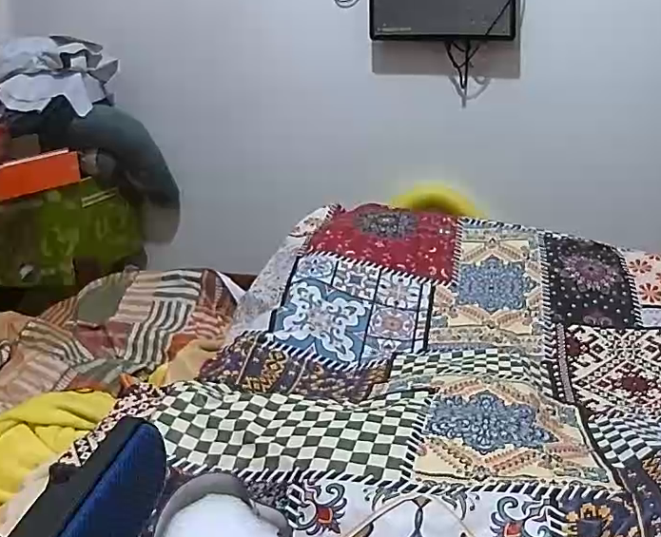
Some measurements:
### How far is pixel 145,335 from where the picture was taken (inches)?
Roughly 45.3 inches from the viewpoint.

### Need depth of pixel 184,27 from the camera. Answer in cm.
I'd estimate 173.7 centimetres.

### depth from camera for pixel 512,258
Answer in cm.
Roughly 90.7 centimetres from the viewpoint.

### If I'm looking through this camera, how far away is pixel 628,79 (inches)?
Estimated at 54.3 inches.

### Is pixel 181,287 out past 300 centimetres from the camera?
no

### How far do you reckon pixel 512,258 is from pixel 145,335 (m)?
About 0.723 metres apart.

